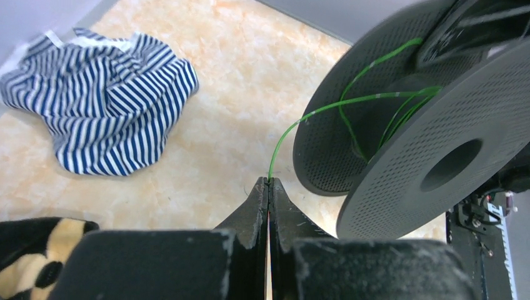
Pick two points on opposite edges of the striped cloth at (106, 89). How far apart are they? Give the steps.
Actual size ≈ 21.6 cm
Endpoints: (53, 146), (154, 38)
Size in pixels = √((154 − 53)² + (146 − 38)²) = 148 px
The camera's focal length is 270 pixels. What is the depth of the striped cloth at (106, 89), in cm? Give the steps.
Distance = focal length × actual size ÷ size in pixels = 270 × 21.6 ÷ 148 = 39.4 cm
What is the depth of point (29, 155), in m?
0.343
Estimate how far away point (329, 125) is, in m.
0.202
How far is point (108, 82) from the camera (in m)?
0.373
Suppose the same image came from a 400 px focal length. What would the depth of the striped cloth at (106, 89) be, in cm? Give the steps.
Distance = focal length × actual size ÷ size in pixels = 400 × 21.6 ÷ 148 = 58.4 cm
